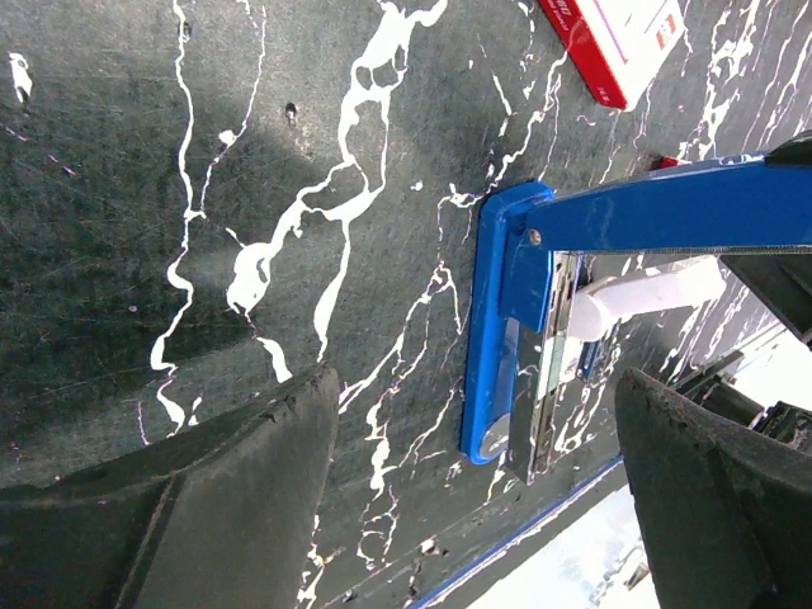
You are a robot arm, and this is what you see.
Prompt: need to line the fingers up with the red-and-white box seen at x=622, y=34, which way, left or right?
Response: right

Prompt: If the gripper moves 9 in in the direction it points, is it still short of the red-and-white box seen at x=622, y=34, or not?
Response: no

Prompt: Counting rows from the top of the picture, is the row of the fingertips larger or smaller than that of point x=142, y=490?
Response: smaller

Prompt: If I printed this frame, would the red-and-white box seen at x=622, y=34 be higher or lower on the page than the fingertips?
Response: higher

